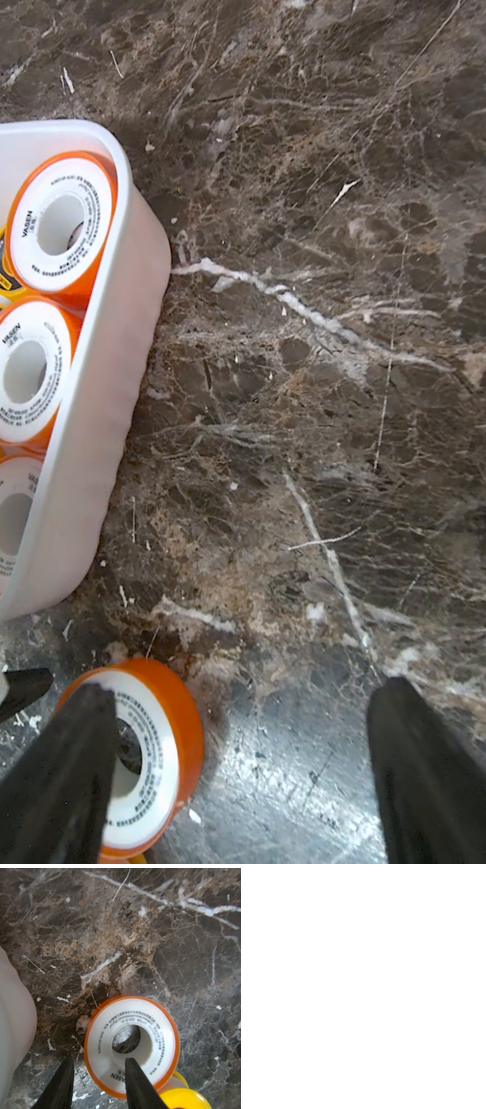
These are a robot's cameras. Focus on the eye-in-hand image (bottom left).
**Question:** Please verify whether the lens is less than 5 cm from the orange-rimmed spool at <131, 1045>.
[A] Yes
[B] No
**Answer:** B

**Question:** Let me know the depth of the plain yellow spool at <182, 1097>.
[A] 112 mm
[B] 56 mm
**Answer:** A

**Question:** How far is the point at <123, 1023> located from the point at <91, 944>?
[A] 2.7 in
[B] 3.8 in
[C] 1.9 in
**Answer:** A

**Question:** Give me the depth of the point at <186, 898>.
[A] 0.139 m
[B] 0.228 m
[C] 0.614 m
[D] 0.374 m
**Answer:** A

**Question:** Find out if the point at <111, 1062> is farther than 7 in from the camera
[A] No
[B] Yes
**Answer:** A

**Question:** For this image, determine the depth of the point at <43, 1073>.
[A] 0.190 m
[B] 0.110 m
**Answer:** B

